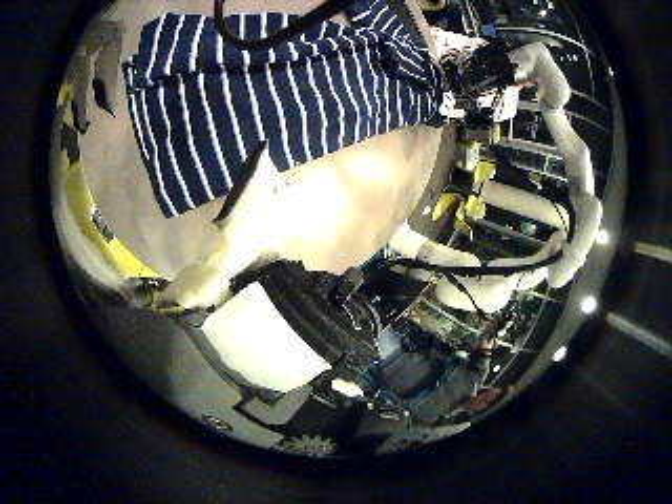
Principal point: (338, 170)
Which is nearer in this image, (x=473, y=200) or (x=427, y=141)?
(x=427, y=141)

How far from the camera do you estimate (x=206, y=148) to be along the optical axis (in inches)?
5.59

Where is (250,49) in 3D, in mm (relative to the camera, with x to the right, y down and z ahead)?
(-100, -138, 138)

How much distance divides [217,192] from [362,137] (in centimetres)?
22.7

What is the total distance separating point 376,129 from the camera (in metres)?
0.28

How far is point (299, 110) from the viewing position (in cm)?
19.2

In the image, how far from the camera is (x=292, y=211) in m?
0.24

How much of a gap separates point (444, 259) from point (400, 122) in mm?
407

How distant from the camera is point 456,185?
2.58 m

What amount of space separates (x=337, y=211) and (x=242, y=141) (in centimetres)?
19.7

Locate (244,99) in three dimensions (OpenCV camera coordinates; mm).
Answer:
(-106, -80, 154)

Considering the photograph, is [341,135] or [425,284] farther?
[425,284]

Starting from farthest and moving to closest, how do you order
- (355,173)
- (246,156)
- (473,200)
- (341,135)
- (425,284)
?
(473,200) > (425,284) > (355,173) > (341,135) > (246,156)

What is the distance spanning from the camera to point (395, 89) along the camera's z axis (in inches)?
10.64

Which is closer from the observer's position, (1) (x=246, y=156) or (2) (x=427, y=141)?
(1) (x=246, y=156)

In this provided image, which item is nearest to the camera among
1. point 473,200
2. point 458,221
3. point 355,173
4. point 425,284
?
point 355,173

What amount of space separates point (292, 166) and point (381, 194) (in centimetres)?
22.0

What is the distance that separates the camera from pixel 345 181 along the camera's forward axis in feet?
0.94

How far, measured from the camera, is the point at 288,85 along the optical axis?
18.1 cm

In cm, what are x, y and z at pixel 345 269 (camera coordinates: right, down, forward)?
(1.7, 24.1, 34.5)

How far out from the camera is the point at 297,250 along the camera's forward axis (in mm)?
258

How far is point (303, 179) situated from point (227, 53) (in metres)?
0.19

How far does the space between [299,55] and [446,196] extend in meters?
3.09
